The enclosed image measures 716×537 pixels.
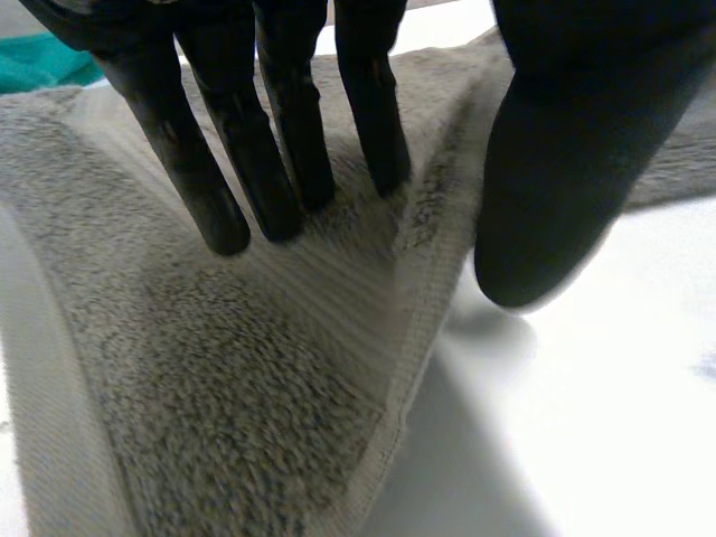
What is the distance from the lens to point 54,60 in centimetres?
47.6

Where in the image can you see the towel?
(223, 392)
